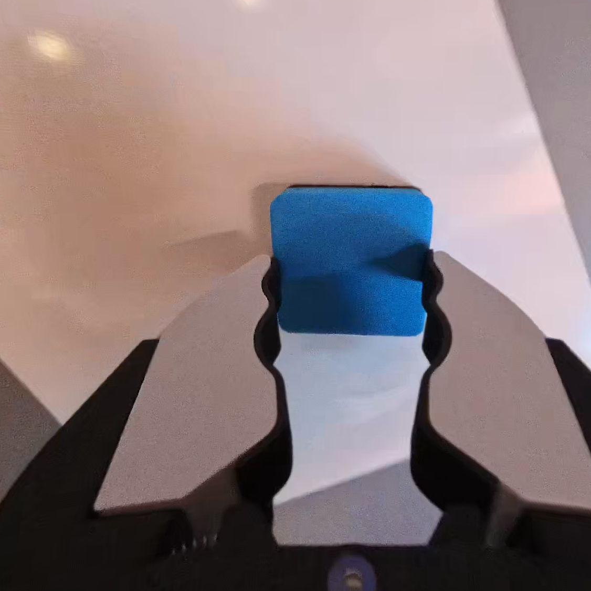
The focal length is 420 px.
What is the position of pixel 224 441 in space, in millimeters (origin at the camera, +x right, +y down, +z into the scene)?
(-11, 24, 73)

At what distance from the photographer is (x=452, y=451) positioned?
66 millimetres

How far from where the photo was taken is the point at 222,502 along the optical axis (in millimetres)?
68

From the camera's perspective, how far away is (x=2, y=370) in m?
0.204

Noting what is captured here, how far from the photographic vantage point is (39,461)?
7.5 cm

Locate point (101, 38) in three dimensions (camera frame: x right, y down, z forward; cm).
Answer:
(-5.9, -8.1, 14.1)

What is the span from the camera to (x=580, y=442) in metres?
0.064

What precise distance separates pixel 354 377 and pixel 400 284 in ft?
0.193

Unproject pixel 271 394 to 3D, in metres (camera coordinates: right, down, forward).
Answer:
(-0.003, 0.019, 0.081)

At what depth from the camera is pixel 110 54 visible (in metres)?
0.142

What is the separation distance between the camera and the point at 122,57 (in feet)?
0.467

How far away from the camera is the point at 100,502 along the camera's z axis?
6.7cm

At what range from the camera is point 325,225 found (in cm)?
13.1
